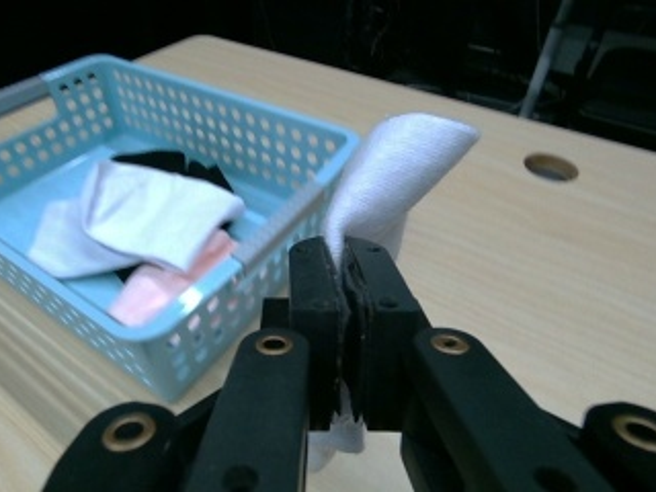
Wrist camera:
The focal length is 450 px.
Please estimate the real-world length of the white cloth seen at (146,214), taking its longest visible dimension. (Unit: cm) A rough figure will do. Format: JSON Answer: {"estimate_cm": 16}
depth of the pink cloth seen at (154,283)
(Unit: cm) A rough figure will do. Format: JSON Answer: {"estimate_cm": 30}
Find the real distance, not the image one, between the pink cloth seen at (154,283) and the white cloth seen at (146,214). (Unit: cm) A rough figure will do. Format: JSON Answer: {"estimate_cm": 6}
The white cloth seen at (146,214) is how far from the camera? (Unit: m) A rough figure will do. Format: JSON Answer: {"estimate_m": 0.33}
